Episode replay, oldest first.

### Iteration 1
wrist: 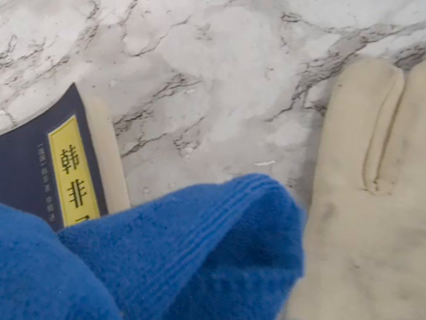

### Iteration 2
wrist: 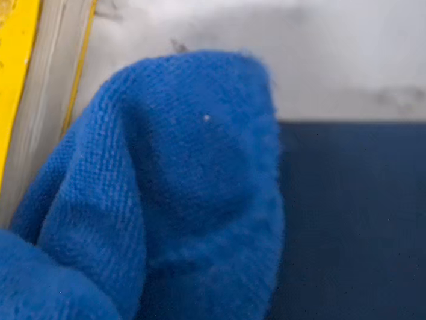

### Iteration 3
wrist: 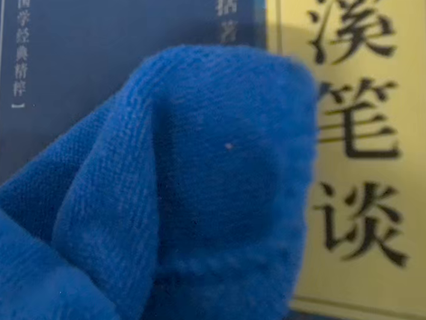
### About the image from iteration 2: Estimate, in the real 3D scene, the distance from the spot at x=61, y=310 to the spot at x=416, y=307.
about 6.5 centimeters

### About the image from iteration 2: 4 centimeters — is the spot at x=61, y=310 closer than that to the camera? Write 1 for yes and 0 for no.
0

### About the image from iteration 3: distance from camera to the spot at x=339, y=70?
about 9.8 centimeters

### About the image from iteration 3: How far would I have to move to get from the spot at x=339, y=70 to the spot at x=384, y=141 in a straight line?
about 1.6 centimeters

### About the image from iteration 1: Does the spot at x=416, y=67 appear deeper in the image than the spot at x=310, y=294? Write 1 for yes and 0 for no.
1

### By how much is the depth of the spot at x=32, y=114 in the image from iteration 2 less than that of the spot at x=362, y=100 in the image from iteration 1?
18.6 centimeters

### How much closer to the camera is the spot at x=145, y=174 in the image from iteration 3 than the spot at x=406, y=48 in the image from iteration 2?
2.4 centimeters

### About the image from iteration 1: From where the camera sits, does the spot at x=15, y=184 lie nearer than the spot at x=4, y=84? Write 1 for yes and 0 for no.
1

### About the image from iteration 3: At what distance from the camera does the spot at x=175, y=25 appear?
about 10.6 centimeters

